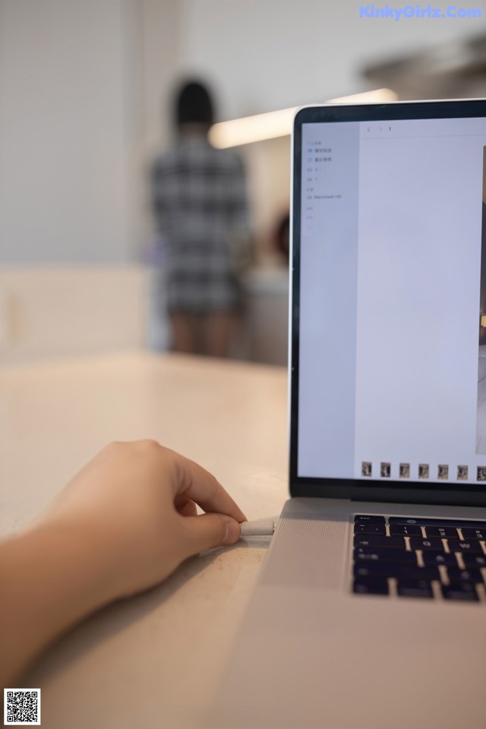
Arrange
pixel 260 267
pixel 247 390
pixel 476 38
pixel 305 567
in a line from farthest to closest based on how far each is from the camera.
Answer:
pixel 260 267
pixel 476 38
pixel 247 390
pixel 305 567

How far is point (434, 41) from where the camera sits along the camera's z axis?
8.24 feet

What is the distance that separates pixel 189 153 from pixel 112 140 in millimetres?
944

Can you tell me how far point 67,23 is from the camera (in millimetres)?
3115

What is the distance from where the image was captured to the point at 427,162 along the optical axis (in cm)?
43

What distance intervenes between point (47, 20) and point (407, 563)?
3.45m

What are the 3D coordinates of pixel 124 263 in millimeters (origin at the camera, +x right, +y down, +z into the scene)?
(-650, -554, 3443)

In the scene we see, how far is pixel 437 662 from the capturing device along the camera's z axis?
27 cm

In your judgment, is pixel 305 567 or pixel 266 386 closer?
pixel 305 567

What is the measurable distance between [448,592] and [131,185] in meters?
3.34

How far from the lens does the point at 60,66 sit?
3.15 meters

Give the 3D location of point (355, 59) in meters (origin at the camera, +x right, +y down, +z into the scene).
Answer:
(0.50, -1.34, 2.77)

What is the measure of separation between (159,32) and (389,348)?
345 centimetres

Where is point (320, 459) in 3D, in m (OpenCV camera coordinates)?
(0.06, 0.07, 0.45)

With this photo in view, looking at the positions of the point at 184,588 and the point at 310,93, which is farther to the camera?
the point at 310,93

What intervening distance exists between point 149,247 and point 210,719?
314 cm

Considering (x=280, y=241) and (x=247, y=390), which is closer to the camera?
(x=247, y=390)

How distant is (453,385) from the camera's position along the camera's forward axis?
0.43m

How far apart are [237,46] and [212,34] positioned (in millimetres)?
200

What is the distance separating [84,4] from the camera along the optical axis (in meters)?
3.14

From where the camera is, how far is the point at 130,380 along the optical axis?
1.07 meters

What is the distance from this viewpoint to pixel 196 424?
79 centimetres

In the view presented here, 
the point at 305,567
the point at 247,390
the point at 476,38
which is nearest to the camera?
the point at 305,567
